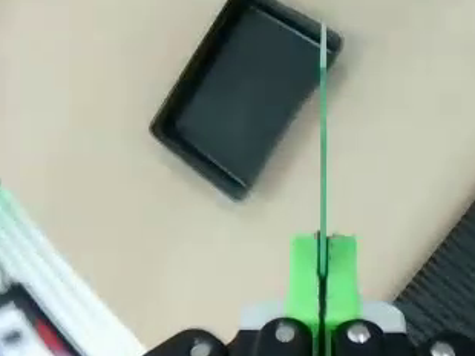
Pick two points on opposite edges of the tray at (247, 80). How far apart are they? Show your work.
Actual span ≈ 12.5 cm
Edge pixels: (192, 58), (289, 119)
Span in pixels = sqrt((289 - 192)^2 + (119 - 58)^2) = 115 px
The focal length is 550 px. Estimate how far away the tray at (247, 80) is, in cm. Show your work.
Distance from the camera = focal length * actual span / span in pixels = 550 * 12.5 / 115 = 59.8 cm
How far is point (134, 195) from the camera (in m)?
0.600
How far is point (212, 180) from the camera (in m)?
0.536
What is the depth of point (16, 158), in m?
0.674
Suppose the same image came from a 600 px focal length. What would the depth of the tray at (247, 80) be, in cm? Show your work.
Distance from the camera = focal length * actual span / span in pixels = 600 * 12.5 / 115 = 65.2 cm
